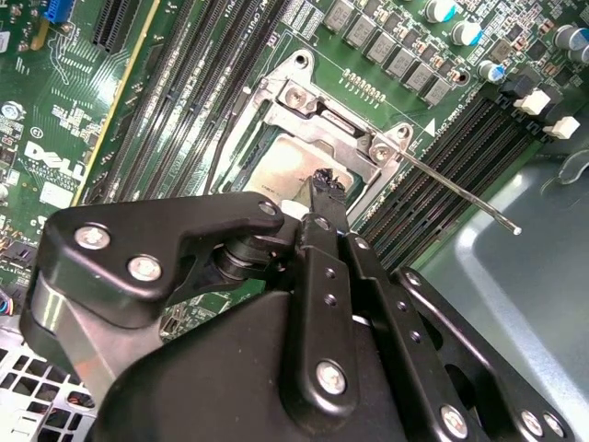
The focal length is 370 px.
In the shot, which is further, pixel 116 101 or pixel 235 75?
pixel 235 75

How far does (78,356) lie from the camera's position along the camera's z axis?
6.5 centimetres

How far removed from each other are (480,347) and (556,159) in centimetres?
11.8

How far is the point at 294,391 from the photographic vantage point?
61mm

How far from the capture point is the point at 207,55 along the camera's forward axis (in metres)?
0.144

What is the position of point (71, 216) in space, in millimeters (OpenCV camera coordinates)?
(-43, 0, 70)

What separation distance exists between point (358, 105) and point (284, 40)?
0.136 ft

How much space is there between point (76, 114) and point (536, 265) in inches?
8.23

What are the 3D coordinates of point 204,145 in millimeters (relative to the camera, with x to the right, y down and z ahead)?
(-40, -33, 164)

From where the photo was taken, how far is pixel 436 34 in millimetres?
146

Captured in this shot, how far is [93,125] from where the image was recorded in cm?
15.9

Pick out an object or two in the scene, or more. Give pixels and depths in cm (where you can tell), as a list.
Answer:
- cover [317, 100]: 15.4 cm
- thin wire locking lever [460, 192]
- cpu [281, 166]: 16.5 cm

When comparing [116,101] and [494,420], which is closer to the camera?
[494,420]

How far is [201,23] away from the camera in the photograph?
138 millimetres

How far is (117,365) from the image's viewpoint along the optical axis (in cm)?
6.0

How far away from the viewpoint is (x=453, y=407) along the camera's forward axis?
6.9cm

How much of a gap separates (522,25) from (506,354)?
0.133 m
